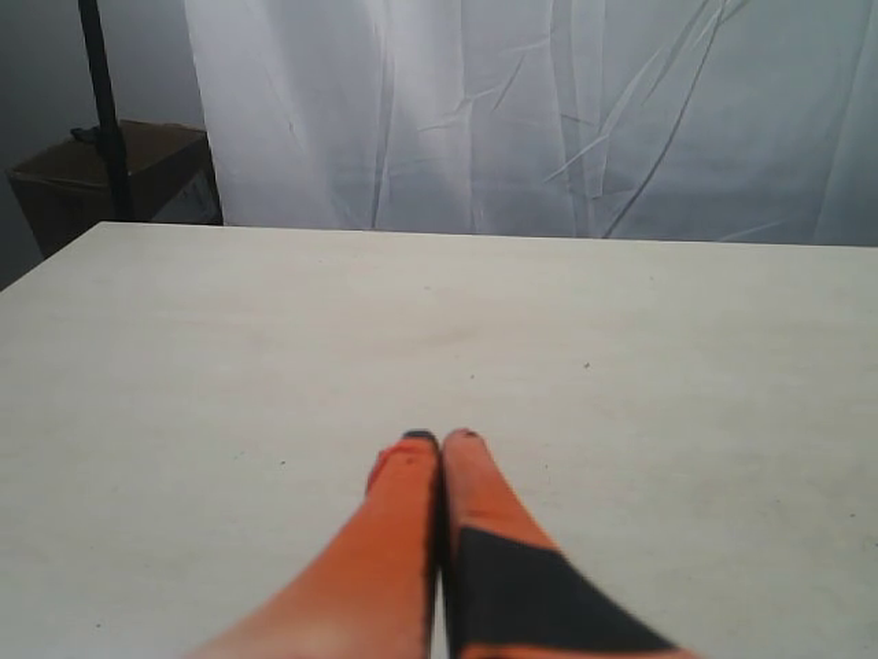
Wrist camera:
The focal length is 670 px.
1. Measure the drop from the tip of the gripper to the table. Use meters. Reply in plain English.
The drop is 0.196 m.
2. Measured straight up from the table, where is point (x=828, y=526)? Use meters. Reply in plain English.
Its height is 0.000 m.
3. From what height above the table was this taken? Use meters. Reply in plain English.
The camera is at 0.282 m.
